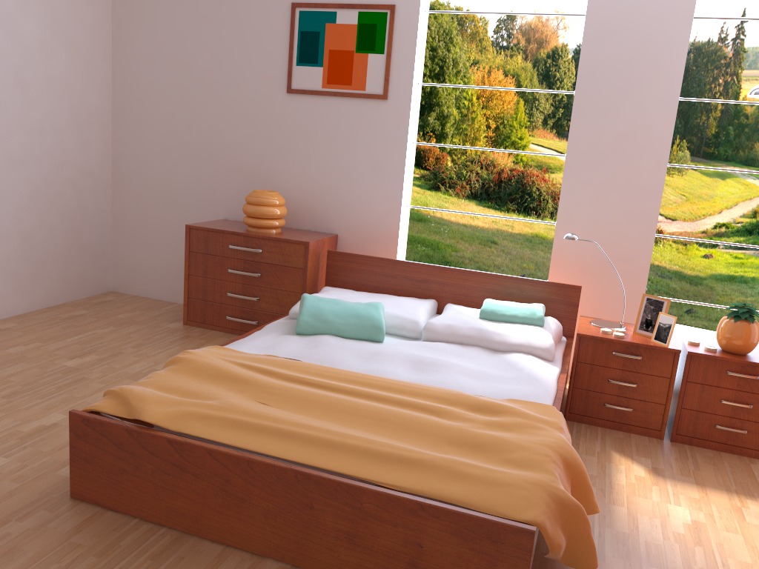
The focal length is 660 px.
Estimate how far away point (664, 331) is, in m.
2.887
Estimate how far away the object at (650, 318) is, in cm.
300.9
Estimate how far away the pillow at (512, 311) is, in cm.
328.8
